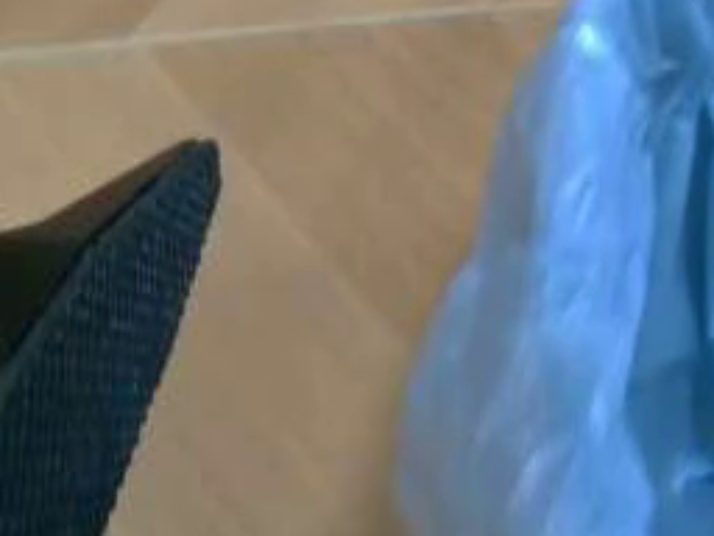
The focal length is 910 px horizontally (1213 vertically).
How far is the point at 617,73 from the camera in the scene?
205mm

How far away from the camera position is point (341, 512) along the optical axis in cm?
42.7

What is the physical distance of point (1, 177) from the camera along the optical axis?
517mm

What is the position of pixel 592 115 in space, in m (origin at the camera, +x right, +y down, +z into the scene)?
(0.053, -0.026, 0.197)

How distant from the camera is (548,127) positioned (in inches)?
7.69

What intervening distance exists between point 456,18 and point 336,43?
6.9cm

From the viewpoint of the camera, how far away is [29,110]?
1.739 ft

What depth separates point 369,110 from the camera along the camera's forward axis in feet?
1.627

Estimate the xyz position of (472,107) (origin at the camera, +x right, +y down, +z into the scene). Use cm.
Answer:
(6.4, -6.6, 48.5)

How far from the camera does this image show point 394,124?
49.1cm

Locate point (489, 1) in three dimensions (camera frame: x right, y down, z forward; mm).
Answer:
(77, -115, 505)

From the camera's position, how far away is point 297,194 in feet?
1.597

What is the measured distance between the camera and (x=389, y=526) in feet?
1.382
